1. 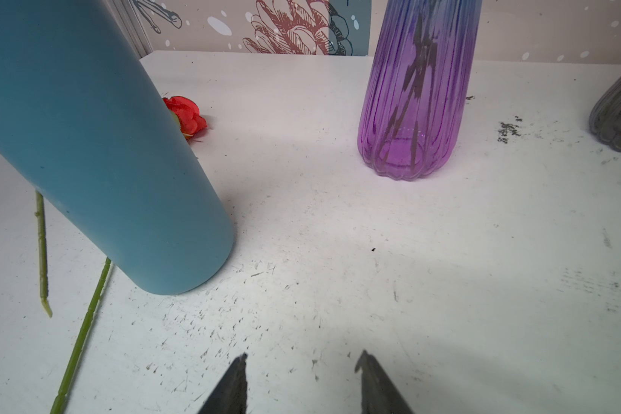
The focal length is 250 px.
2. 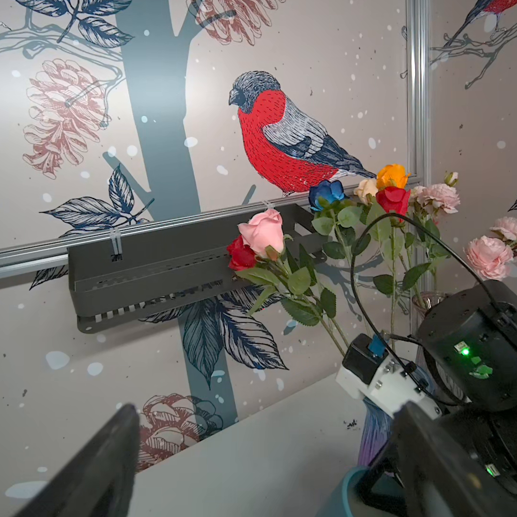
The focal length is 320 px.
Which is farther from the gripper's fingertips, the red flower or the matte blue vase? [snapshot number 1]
red flower
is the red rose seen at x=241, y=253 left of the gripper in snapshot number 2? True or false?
True
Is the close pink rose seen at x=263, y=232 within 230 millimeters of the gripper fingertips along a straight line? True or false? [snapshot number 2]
False
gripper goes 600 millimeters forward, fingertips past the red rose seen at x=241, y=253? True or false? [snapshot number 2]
True
